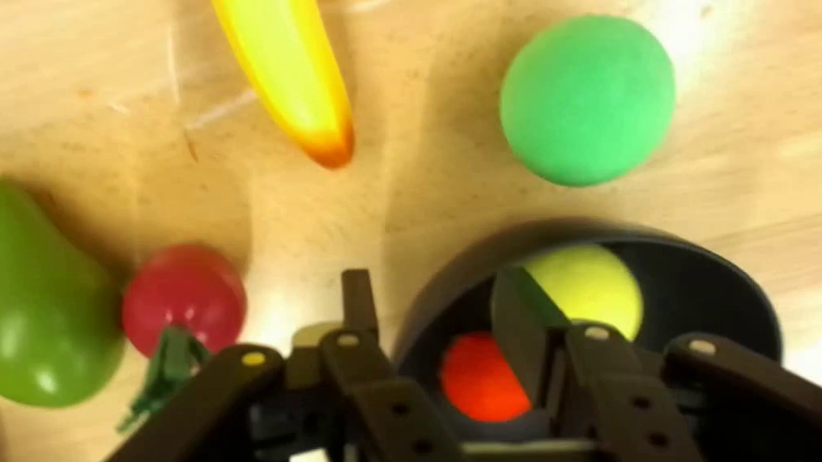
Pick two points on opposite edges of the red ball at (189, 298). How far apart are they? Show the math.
Actual size ~ 4.8 cm
Edge pixels: (123, 303), (245, 294)
Size in pixels = sqrt((245 - 123)**2 + (303 - 294)**2) = 122 px
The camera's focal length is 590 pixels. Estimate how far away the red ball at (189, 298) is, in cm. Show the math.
Depth = focal length * actual size / size in pixels = 590 * 4.8 / 122 = 23.2 cm
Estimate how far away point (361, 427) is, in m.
0.094
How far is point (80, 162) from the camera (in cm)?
25.1
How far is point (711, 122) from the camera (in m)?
0.258
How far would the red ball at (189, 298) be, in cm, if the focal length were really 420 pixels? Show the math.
Depth = focal length * actual size / size in pixels = 420 * 4.8 / 122 = 16.5 cm
